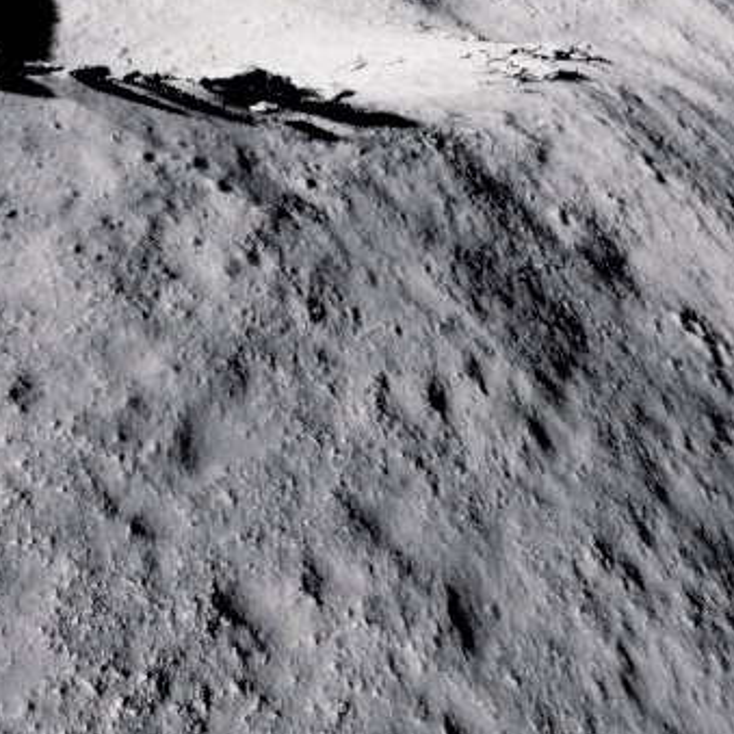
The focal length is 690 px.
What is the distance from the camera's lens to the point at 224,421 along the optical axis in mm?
9723

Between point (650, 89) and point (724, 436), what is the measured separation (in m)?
29.1

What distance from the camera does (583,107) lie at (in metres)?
29.1

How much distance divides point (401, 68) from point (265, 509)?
3989 cm

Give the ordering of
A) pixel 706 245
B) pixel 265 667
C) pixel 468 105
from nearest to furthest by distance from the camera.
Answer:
pixel 265 667 → pixel 706 245 → pixel 468 105

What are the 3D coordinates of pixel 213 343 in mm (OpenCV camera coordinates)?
(-2185, -354, 10731)

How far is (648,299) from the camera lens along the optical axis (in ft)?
56.8

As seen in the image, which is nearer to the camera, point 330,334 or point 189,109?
point 330,334

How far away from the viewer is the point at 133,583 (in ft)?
25.3

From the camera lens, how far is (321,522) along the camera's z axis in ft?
29.7

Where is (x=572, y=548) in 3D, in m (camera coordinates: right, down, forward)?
(3.17, 2.78, 10.20)

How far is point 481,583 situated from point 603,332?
8090 mm

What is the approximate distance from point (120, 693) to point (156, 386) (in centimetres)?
402

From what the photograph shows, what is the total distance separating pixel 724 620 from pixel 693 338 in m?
8.53

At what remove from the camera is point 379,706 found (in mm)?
7512

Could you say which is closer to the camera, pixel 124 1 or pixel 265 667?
pixel 265 667

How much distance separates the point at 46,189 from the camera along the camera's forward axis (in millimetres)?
12083

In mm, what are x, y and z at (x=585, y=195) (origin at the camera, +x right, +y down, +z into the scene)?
(6887, -5354, 20862)

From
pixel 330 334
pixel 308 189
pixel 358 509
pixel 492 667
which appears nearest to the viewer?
pixel 492 667

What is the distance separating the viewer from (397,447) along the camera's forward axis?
413 inches

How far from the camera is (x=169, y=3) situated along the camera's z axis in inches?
2497

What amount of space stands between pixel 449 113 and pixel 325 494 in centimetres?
1839

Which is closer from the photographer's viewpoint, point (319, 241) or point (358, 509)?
point (358, 509)
